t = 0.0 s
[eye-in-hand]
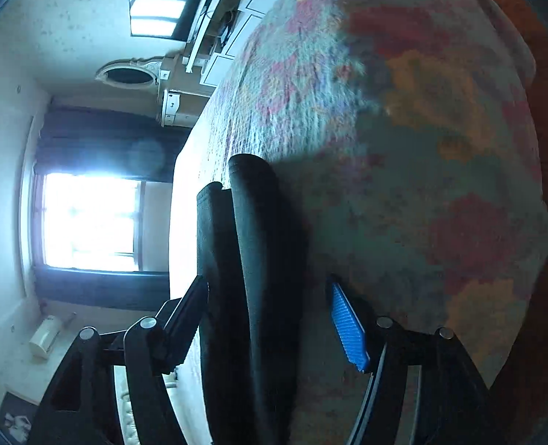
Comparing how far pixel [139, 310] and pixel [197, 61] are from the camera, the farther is pixel [139, 310].
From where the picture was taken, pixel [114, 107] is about 2.12 metres away.
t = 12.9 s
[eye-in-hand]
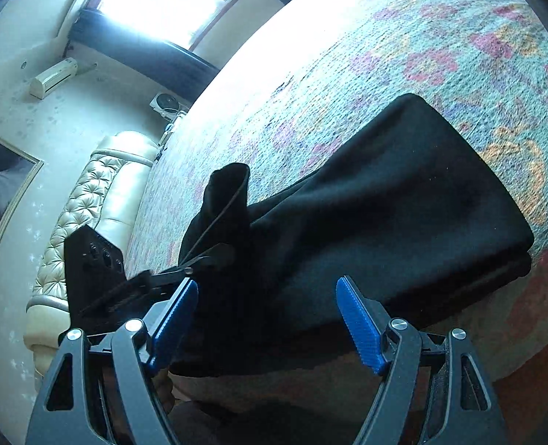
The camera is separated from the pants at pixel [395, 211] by 0.15 metres.
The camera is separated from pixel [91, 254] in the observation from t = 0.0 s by 2.45 metres.
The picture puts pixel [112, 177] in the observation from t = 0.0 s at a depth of 2.35 metres.
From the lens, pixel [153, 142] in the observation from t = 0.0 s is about 2.45 metres away.
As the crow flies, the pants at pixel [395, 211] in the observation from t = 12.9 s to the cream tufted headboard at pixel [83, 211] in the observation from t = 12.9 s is 1.73 metres.
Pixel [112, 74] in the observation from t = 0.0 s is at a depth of 1.59 metres.
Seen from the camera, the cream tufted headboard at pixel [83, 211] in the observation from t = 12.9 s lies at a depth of 1.15 metres.
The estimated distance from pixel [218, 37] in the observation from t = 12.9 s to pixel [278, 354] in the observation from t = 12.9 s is 3.23 metres.
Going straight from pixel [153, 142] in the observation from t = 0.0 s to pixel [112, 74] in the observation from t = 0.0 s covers 1.08 metres.
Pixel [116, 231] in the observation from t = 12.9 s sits 1.22 metres from the camera.
